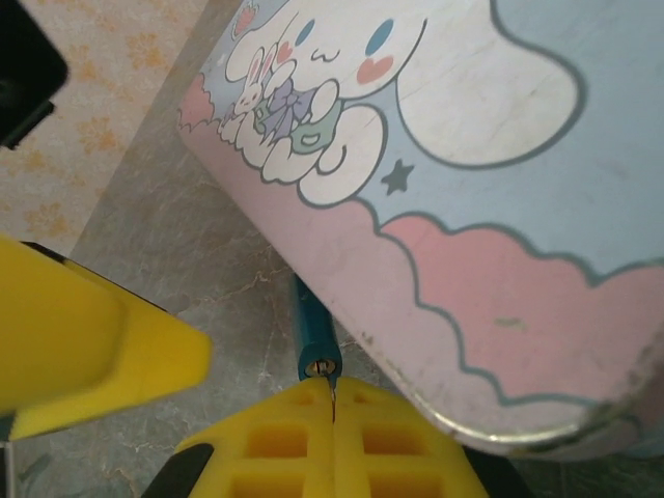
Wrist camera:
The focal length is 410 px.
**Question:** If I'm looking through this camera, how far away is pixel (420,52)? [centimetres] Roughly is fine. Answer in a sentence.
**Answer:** From the lens, pixel (420,52) is about 7 cm away.

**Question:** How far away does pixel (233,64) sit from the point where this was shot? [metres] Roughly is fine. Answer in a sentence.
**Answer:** In this image, the depth of pixel (233,64) is roughly 0.13 m.

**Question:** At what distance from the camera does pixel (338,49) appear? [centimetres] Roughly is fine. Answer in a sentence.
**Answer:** Pixel (338,49) sits 9 cm from the camera.

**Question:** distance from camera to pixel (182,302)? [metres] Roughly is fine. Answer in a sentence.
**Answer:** Measured from the camera, pixel (182,302) is 0.26 m away.

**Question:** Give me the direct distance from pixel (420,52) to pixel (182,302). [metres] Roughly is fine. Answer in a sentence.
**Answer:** The distance from pixel (420,52) to pixel (182,302) is 0.23 m.

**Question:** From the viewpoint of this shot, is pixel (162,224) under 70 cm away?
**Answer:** yes

